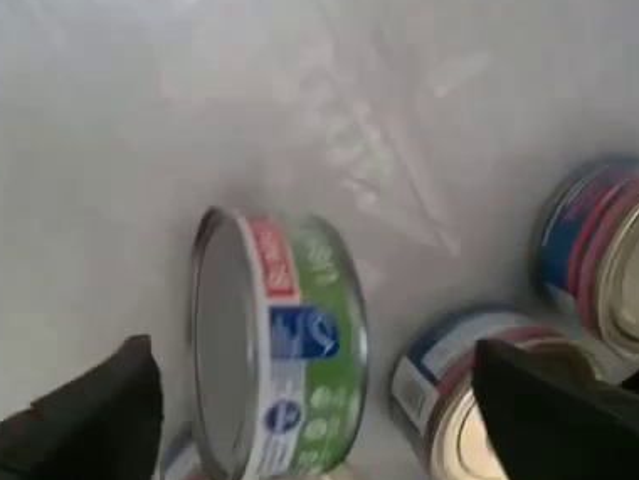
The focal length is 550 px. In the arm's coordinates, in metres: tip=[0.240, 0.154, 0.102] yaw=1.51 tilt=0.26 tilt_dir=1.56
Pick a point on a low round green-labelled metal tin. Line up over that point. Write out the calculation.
Low round green-labelled metal tin: at (276, 349)
Spot straight below the gripper: (293, 308)
Error right in the image ≈ -0.006 m
Error up in the image ≈ -0.008 m
Image right, in the arm's axes = (cos(yaw), sin(yaw)) = (cos(1.51), sin(1.51)) = (0.061, 0.998)
Image up, in the arm's axes = (-sin(yaw), cos(yaw)) = (-0.998, 0.061)
Move = error right × image right + error up × image up = -0.006 × (0.061, 0.998) + (-0.008) × (-0.998, 0.061) = (0.008, -0.006) m
Goal = tip + move = (0.240, 0.154) + (0.008, -0.006) = (0.248, 0.148) m
Distance to move = √(0.008² + (-0.006)²) = 0.010 m
Lined up to begin with (within 0.02 m)? 0.010 < 0.02, so yes
